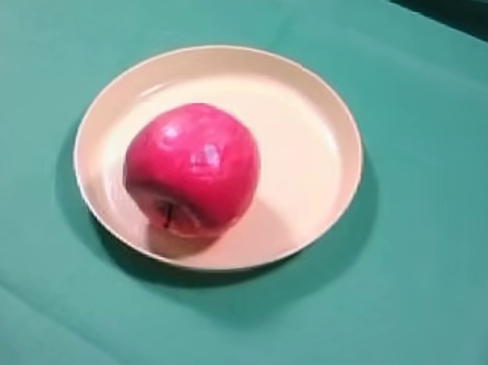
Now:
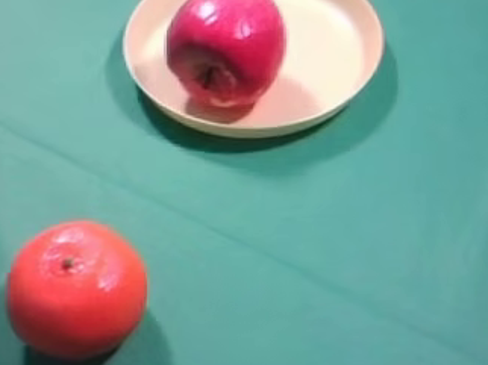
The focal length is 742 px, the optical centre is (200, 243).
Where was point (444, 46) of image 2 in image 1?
[430, 159]
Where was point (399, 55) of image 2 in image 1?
[381, 168]
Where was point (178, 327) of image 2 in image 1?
out of view
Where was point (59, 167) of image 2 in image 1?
out of view
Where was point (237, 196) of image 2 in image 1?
[190, 343]
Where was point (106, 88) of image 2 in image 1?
[56, 196]
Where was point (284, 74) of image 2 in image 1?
[252, 192]
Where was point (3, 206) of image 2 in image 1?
out of view
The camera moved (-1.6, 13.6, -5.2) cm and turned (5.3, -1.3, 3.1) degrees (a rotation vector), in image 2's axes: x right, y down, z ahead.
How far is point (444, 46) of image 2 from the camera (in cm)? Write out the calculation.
In image 1: (430, 159)
Lens distortion: small
Corrected for the turn = (430, 159) rotated by (-5.3, 1.3, -3.1) degrees = (444, 215)
Disparity in y = 215 − 46 = 169 px
Pixels from centre = 215 − 243 = -28 px
Depth = (focal length × move down − pixels from centre × move ahead) / disparity = (742 × 13.6 − (-28) × (-5.2)) / 169 = (10091.2 − 145.6) / 169 = 9945.6 / 169 = 58.8 cm
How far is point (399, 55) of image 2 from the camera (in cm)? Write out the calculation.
In image 1: (381, 168)
Lens distortion: small
Corrected for the turn = (381, 168) rotated by (-5.3, 1.3, -3.1) degrees = (395, 227)
Disparity in y = 227 − 55 = 172 px
Pixels from centre = 227 − 243 = -16 px
Depth = (focal length × move down − pixels from centre × move ahead) / disparity = (742 × 13.6 − (-16) × (-5.2)) / 172 = (10091.2 − 83.2) / 172 = 10008 / 172 = 58.2 cm
